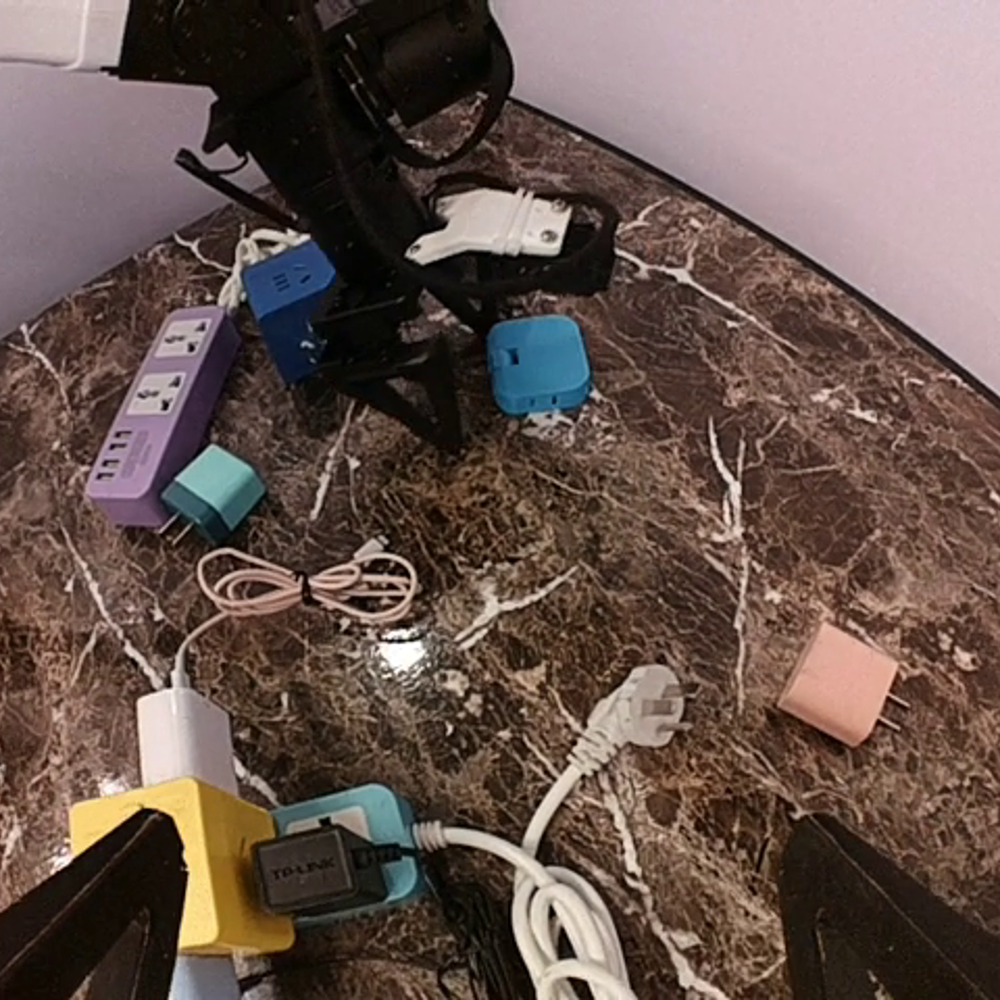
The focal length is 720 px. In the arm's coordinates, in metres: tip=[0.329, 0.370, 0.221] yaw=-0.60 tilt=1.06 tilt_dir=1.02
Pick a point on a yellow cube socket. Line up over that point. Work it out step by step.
Yellow cube socket: pixel (221, 828)
Where the gripper would land: (525, 915)
Gap right in the picture ≈ -0.100 m
Gap up in the picture ≈ 0.022 m
Picture right, in the arm's axes = (cos(yaw), sin(yaw)) = (cos(-0.60), sin(-0.60)) = (0.825, -0.565)
Picture up, in the arm's axes = (-sin(yaw), cos(yaw)) = (0.565, 0.825)
Move = gap right × picture right + gap up × picture up = -0.100 × (0.825, -0.565) + 0.022 × (0.565, 0.825) = (-0.070, 0.075) m
New position = tip + move = (0.329, 0.370) + (-0.070, 0.075) = (0.259, 0.445) m
Distance to move = √((-0.070)² + 0.075²) = 0.103 m
Lined up before moving (within 0.02 m)? 0.103 ≥ 0.02, so no
